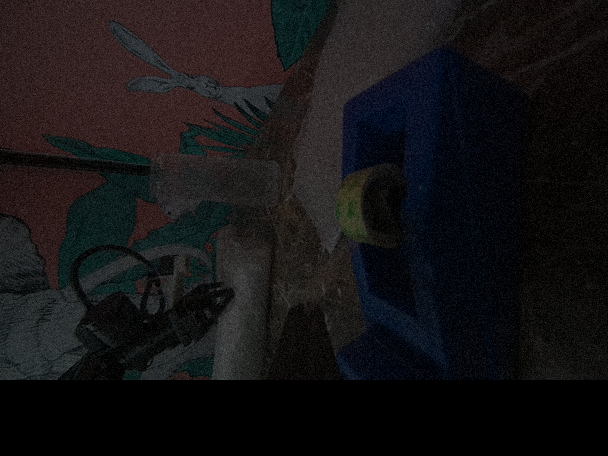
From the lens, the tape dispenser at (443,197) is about 8cm away.
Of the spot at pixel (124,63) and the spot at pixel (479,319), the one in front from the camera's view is the spot at pixel (479,319).
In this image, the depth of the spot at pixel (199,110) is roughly 54cm.
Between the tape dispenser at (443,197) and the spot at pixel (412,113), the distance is 3cm.
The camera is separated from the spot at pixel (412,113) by 8cm.
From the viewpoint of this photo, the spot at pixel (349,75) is 21cm away.
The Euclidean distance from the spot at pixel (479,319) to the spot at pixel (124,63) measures 59cm.
